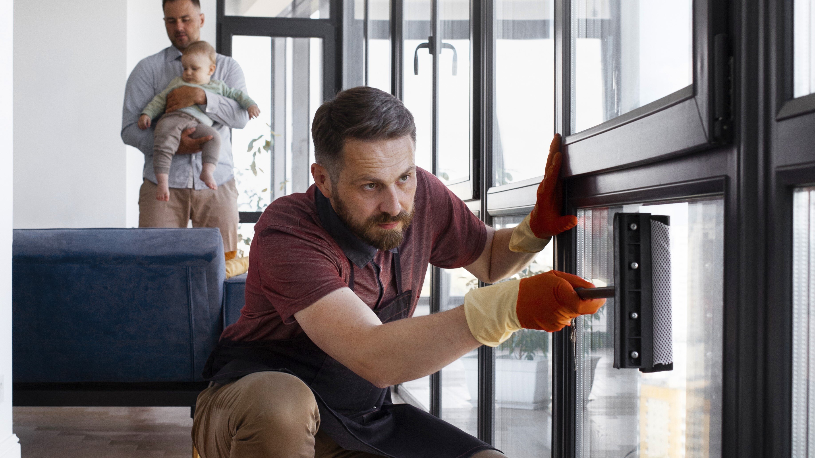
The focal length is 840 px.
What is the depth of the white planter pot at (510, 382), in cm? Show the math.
Edge pixels: (465, 379), (549, 383)
Physical size ≈ 20.2 cm
Apparent size = sqrt((549 - 465)^2 + (383 - 379)^2) = 84 px
Depth = focal length * physical size / apparent size = 840 * 20.2 / 84 = 202.0 cm
